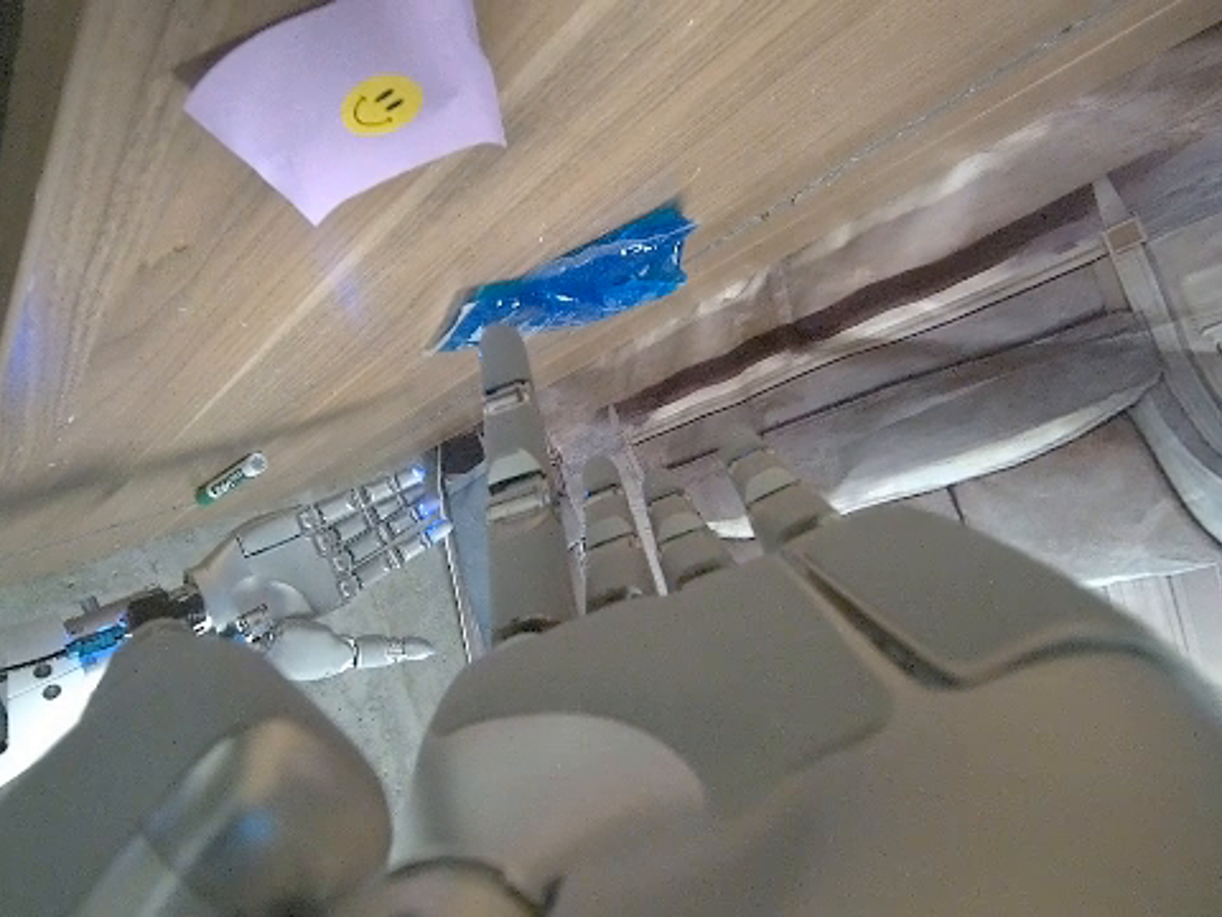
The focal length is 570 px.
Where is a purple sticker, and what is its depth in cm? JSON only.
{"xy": [350, 103], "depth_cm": 16.5}
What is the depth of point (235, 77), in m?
0.139
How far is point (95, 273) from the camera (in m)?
0.198
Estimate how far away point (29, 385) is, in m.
0.254
